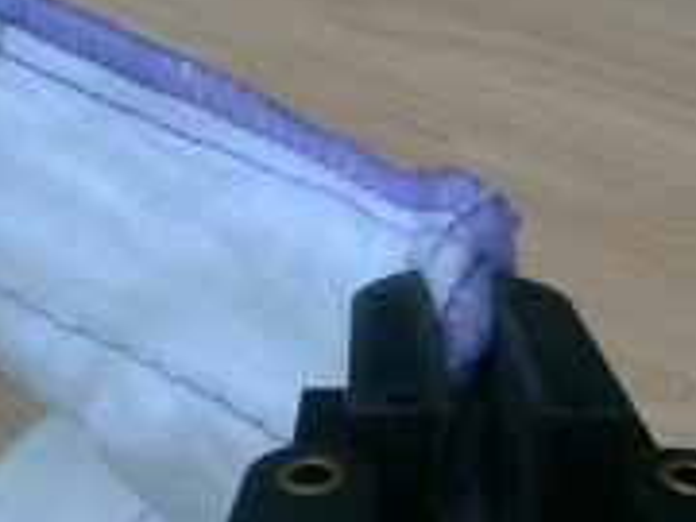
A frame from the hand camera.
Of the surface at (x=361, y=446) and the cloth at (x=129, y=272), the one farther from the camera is the cloth at (x=129, y=272).
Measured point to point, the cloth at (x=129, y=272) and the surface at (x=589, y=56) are 28 cm apart.
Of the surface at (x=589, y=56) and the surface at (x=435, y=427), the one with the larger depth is the surface at (x=589, y=56).
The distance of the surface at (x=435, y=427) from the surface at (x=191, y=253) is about 4 cm.
